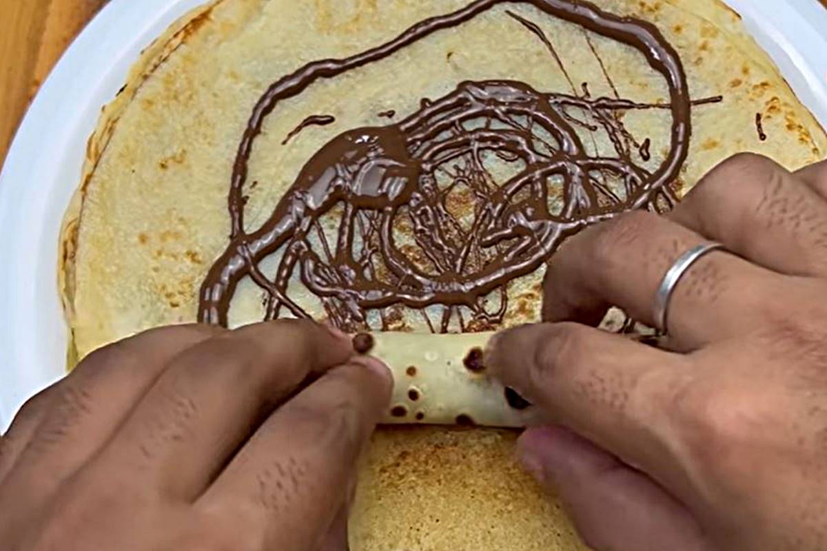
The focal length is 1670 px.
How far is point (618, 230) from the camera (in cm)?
36.2
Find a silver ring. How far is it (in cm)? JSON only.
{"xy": [677, 277], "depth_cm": 34.2}
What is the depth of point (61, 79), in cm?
51.7
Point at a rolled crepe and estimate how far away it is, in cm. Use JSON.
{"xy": [442, 380], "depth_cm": 44.2}
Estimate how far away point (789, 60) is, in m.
0.502
